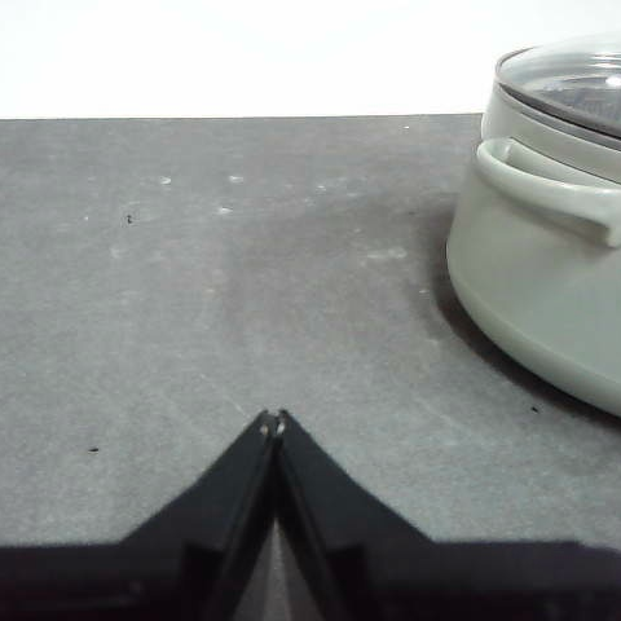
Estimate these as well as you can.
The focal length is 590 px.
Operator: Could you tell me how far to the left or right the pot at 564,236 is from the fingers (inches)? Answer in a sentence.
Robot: In the left-right direction, the pot at 564,236 is displaced from the claw by 4.9 inches right.
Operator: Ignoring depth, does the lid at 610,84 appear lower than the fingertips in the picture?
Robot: No.
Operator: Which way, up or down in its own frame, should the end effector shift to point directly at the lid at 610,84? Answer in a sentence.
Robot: In the end effector's frame, pointing straight at the lid at 610,84 requires the gripper to move up.
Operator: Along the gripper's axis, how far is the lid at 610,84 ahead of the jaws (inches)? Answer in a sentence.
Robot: The axial distance from the jaws to the lid at 610,84 is 11.6 inches.
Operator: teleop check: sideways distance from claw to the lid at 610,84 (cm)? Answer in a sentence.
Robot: Compared with the fingertips, the lid at 610,84 sits off to the side by 21.7 centimeters right.
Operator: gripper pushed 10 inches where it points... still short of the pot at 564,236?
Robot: no
